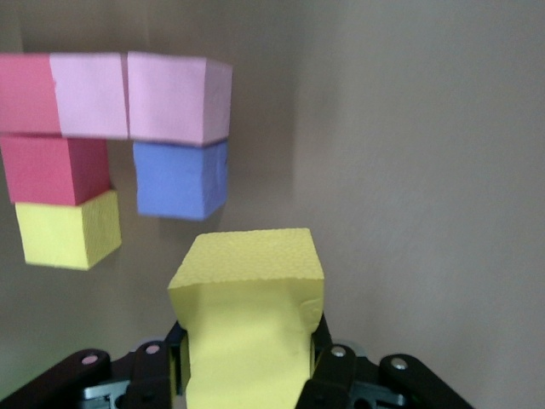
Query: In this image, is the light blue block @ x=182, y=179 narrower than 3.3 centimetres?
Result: No
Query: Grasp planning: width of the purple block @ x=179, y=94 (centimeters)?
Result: 8.1 centimetres
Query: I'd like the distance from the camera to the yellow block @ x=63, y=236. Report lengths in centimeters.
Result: 29.7 centimetres
